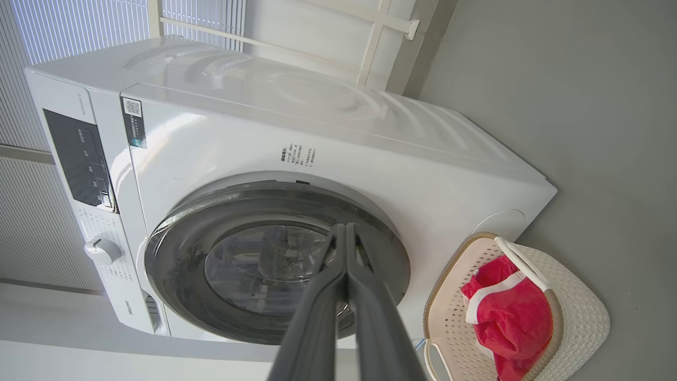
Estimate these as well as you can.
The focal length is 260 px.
In the actual world, the point at column 294, row 237 is how far from the point at column 517, row 110?
[A] 544 mm
[B] 289 mm
[C] 1925 mm
[D] 1024 mm
A
Ranking the point at column 240, row 296 and the point at column 294, row 237 by distance from the camera, which comes out farther?
[A] the point at column 240, row 296
[B] the point at column 294, row 237
A
What is the true 3D distance from the point at column 546, row 209 to the door @ column 273, row 264?
[A] 1016 mm
[B] 136 mm
[C] 266 mm
[D] 520 mm
D
